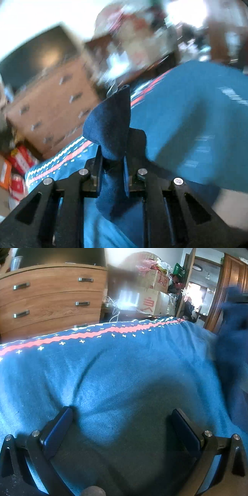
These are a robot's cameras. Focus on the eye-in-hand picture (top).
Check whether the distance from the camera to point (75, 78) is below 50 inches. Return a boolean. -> true
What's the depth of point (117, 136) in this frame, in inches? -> 4.2 inches
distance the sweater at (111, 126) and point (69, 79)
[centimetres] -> 97.0 centimetres
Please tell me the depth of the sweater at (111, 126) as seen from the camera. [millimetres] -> 104 millimetres
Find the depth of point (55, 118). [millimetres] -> 909 millimetres
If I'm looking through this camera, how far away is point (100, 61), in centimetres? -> 123.4 centimetres
